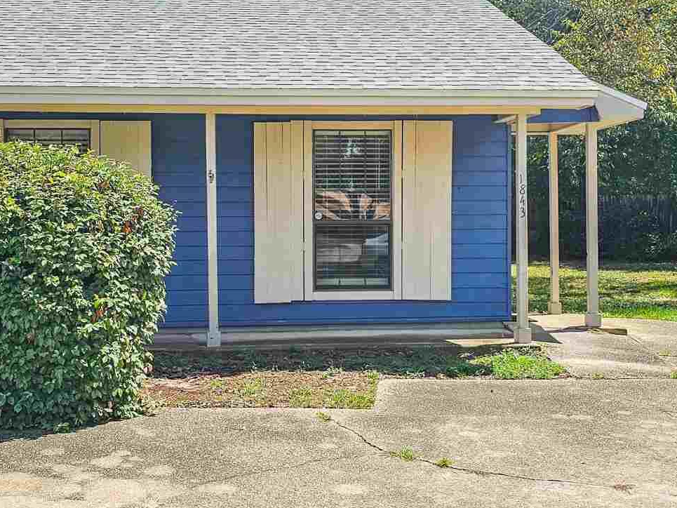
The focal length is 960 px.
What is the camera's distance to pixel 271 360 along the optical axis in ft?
27.9

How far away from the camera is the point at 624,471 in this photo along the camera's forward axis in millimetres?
5206

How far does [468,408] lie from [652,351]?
317 cm

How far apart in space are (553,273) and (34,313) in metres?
7.37

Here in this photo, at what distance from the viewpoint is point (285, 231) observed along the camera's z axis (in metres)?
9.73

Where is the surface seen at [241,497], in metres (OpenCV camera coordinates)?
(-0.47, 1.18, 4.68)

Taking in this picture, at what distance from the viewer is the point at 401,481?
4982 millimetres

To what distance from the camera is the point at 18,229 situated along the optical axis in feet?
19.2

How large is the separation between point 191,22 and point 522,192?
4.15 metres

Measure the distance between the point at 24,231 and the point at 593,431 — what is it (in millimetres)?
3738

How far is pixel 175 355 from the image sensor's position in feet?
28.5

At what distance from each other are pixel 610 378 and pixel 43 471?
4.62 meters

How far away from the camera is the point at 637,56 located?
53.5 feet

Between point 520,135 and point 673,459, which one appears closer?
point 673,459

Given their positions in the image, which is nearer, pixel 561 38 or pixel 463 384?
pixel 463 384

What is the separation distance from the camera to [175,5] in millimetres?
11242

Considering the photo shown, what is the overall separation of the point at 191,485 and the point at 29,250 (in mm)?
1883

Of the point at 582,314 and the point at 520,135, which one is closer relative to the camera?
the point at 520,135

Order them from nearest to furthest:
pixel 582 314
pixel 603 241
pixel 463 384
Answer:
pixel 463 384 → pixel 582 314 → pixel 603 241

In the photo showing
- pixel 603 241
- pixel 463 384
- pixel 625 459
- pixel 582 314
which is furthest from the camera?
pixel 603 241

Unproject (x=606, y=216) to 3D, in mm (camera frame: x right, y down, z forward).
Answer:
(5777, -822, 21000)

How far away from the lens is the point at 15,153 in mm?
6320

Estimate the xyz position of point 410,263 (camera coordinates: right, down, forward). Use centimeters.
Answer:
(74, 9, 991)
